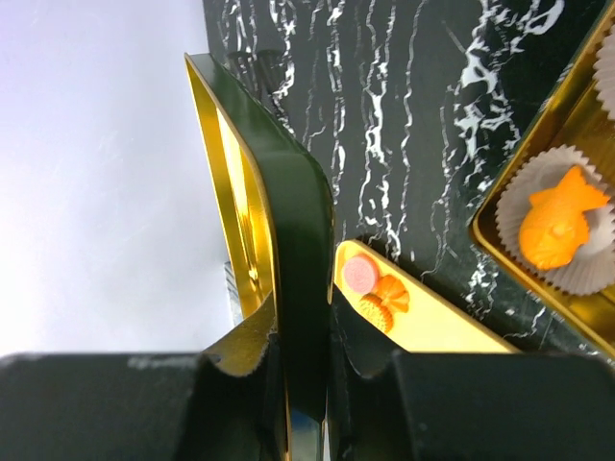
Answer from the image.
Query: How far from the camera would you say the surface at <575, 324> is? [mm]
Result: The surface at <575, 324> has a depth from the camera of 212mm.
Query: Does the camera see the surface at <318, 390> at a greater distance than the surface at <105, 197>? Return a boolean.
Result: false
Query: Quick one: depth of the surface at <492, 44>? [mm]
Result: The surface at <492, 44> appears at a camera distance of 250mm.
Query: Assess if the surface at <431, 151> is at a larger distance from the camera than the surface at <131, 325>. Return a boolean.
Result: false
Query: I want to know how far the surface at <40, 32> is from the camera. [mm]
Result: The distance from the camera to the surface at <40, 32> is 530mm.
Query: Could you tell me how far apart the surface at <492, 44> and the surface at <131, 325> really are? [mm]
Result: The distance from the surface at <492, 44> to the surface at <131, 325> is 825mm.
